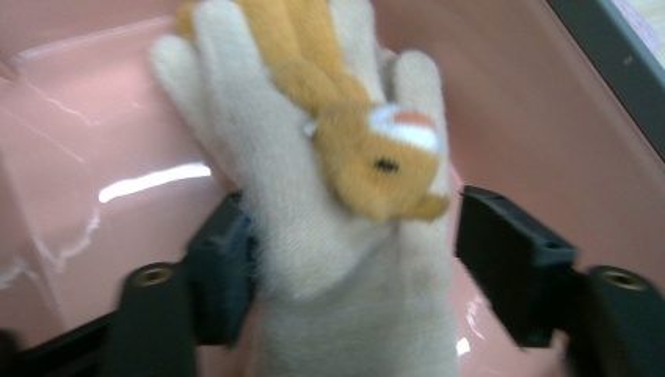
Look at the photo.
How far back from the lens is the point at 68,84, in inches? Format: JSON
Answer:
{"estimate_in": 5.8}
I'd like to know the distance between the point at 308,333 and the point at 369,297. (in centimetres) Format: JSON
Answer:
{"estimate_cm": 1.9}
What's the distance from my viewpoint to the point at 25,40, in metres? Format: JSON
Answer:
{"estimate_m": 0.140}
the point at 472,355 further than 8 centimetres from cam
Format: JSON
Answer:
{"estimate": true}
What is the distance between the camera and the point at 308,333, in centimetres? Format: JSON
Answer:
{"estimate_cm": 8.7}
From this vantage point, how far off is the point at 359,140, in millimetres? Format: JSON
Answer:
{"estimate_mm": 116}
